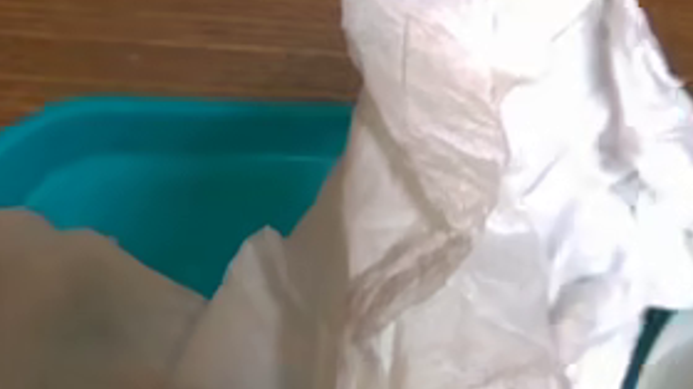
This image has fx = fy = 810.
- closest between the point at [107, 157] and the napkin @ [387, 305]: The napkin @ [387, 305].
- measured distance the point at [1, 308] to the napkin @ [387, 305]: 8 cm.
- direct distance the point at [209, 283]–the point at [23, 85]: 8 cm.
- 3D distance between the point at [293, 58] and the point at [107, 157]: 7 cm.
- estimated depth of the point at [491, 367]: 10 cm.
